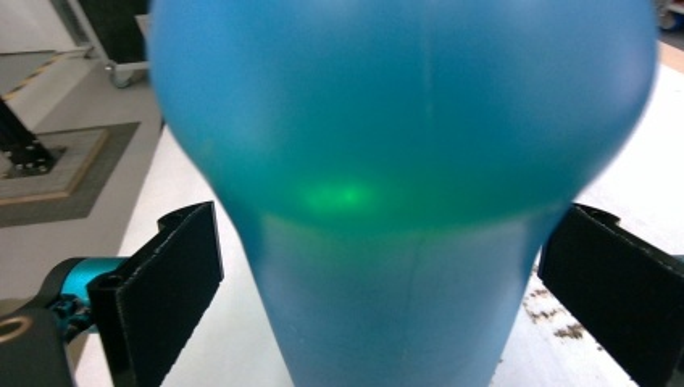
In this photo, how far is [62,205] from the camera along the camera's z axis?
1332mm

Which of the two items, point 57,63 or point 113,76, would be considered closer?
point 113,76

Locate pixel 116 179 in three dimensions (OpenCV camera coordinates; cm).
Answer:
(-92.3, -5.4, 143.3)

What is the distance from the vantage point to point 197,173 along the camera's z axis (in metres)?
0.27

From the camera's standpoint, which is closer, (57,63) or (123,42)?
(123,42)

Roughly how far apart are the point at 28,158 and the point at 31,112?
685 millimetres

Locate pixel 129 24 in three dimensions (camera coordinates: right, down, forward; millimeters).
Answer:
(-1017, -808, 1672)

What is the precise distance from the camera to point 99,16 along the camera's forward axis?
164.4 centimetres

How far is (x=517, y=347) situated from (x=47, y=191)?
1.73m

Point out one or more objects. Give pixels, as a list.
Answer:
- bottle (404, 162)

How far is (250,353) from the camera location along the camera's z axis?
0.17 meters

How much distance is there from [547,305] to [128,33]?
6.841ft

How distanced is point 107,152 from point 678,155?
1874 mm

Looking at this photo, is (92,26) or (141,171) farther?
(92,26)

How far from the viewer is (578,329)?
0.17 metres

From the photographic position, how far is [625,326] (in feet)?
0.22

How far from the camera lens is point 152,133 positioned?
168.5 centimetres

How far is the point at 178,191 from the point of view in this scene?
260 mm
